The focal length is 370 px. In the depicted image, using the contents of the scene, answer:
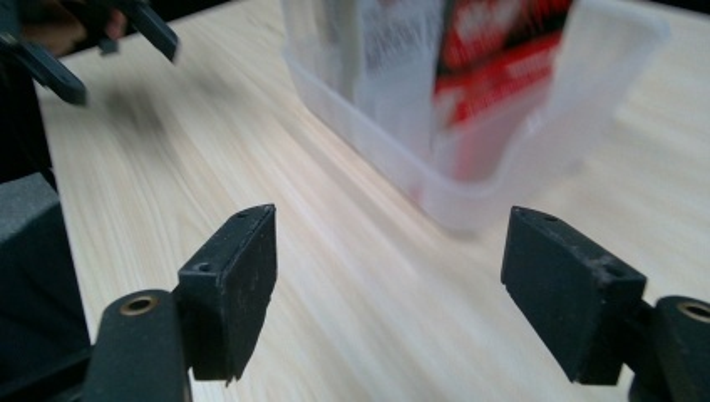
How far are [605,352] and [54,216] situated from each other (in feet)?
1.353

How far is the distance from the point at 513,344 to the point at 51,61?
32.3 centimetres

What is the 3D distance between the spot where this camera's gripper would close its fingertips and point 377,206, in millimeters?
134

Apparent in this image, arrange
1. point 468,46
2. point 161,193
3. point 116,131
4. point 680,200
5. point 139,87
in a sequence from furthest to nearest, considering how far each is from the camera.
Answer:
point 139,87
point 116,131
point 161,193
point 680,200
point 468,46

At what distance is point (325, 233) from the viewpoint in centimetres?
23.5

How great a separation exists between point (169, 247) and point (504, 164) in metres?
0.209

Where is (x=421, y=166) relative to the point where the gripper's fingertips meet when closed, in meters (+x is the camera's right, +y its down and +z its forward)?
(0.027, -0.025, 0.085)

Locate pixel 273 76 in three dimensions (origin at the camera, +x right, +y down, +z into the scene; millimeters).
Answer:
(-83, -128, 373)

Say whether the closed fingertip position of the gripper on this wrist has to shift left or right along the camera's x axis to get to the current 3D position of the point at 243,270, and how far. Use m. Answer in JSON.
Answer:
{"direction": "left", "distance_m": 0.032}

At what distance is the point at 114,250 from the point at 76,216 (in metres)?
0.054

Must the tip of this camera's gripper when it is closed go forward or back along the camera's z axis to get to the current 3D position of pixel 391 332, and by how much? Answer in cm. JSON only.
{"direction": "forward", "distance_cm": 7.7}

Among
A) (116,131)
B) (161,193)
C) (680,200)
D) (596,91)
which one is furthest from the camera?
(116,131)

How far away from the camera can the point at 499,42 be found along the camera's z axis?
0.177 metres

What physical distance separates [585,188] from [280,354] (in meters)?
0.217

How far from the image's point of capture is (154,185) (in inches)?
11.01

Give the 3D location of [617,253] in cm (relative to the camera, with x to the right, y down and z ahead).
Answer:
(15.1, 3.0, 20.7)

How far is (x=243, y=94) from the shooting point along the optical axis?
354mm

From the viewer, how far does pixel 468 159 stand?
0.208 metres

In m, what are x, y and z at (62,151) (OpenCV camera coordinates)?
(-0.258, -0.044, 0.319)

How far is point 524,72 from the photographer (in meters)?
0.200

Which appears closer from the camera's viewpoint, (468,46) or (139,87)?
(468,46)

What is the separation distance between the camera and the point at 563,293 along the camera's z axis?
7.7 cm

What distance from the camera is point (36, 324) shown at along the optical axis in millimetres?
270

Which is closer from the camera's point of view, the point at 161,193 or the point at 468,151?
the point at 468,151

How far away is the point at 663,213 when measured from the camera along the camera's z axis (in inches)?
8.74

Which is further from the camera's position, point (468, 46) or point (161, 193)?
point (161, 193)

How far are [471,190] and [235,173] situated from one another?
0.591 ft
